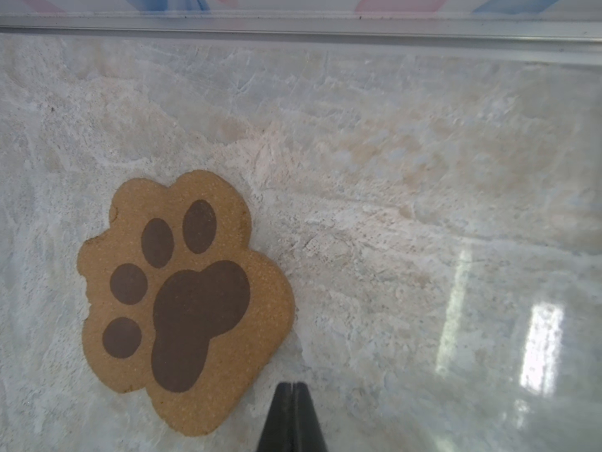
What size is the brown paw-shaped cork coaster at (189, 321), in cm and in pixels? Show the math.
Real size ≈ 11.3 cm
Edge pixels: (111, 388), (244, 202)
Apparent size = √((244 − 111)² + (388 − 202)²) = 229 px
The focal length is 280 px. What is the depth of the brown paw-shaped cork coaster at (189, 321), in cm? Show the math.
Depth = focal length × real size / apparent size = 280 × 11.3 / 229 = 13.8 cm
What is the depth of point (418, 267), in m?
0.118
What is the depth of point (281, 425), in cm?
7.2
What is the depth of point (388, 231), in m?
0.122
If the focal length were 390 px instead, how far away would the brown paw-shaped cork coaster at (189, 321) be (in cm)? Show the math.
Depth = focal length × real size / apparent size = 390 × 11.3 / 229 = 19.2 cm
